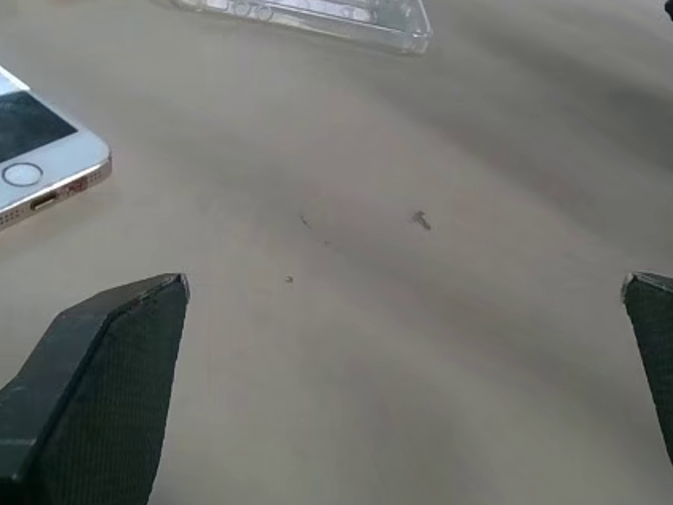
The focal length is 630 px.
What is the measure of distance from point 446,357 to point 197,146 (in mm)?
106

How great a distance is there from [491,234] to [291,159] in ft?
0.233

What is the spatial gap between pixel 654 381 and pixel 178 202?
0.450ft

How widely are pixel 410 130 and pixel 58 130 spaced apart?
12.3cm

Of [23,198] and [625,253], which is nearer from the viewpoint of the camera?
[23,198]

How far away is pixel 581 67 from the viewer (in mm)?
318

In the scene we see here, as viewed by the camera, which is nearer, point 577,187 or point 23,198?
point 23,198

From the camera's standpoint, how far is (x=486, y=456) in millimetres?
143

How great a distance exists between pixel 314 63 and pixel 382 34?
0.165ft

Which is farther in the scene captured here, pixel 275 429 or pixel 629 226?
pixel 629 226

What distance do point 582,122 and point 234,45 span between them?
0.154m

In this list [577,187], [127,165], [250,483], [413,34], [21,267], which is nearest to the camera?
[250,483]

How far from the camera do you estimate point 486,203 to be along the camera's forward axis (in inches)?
8.60

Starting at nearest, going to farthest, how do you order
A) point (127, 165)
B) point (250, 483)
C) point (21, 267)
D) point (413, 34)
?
point (250, 483)
point (21, 267)
point (127, 165)
point (413, 34)

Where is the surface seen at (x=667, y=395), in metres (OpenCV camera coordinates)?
(0.047, 0.020, 0.088)

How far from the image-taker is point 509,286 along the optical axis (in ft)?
0.619

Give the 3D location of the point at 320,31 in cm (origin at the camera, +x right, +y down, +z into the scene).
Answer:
(-0.7, -9.9, 28.4)

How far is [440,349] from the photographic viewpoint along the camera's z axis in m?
0.165

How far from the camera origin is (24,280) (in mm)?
155

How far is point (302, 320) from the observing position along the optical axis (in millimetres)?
164

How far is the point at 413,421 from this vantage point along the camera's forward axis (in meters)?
0.147

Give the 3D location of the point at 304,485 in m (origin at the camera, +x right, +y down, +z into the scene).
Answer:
(-0.006, 0.048, 0.129)

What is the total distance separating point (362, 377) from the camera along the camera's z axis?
0.501 ft
